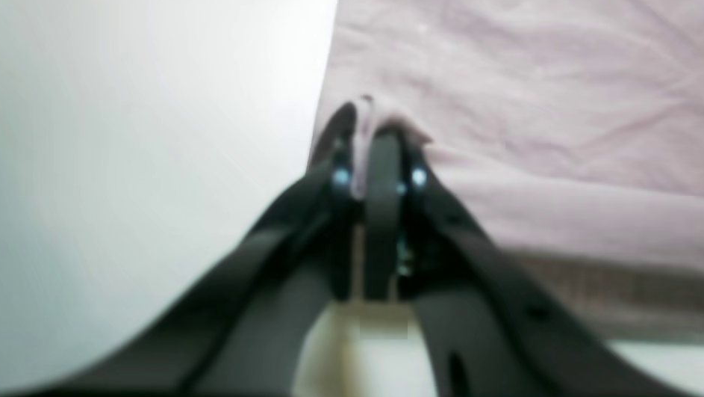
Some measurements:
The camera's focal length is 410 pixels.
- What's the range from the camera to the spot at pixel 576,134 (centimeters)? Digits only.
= 21
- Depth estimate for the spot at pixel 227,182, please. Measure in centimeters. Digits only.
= 20
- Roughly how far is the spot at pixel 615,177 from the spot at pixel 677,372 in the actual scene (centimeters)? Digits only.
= 10
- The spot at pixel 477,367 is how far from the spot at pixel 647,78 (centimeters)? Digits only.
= 22
